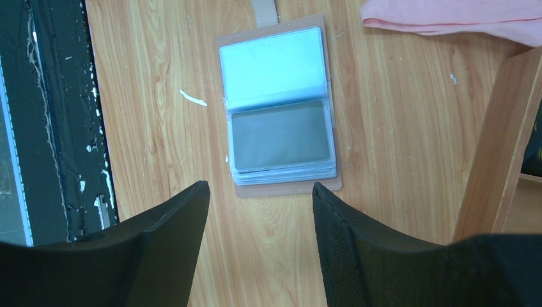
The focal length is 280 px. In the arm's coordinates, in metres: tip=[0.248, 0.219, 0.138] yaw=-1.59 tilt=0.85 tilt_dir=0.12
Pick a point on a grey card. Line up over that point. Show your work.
Grey card: pixel (279, 133)
Spot straight below the gripper: (279, 170)
Gap right in the image ≈ 0.000 m
Gap up in the image ≈ 0.033 m
Image right, in the arm's axes = (cos(yaw), sin(yaw)) = (cos(-1.59), sin(-1.59)) = (-0.019, -1.000)
Image up, in the arm's axes = (-sin(yaw), cos(yaw)) = (1.000, -0.019)
Move = gap right × image right + gap up × image up = 0.000 × (-0.019, -1.000) + 0.033 × (1.000, -0.019) = (0.033, -0.001) m
Goal = tip + move = (0.248, 0.219) + (0.033, -0.001) = (0.281, 0.218) m
Length of the move = √(0.033² + (-0.001)²) = 0.033 m
Already lined up (within 0.02 m)? 0.033 ≥ 0.02, so no
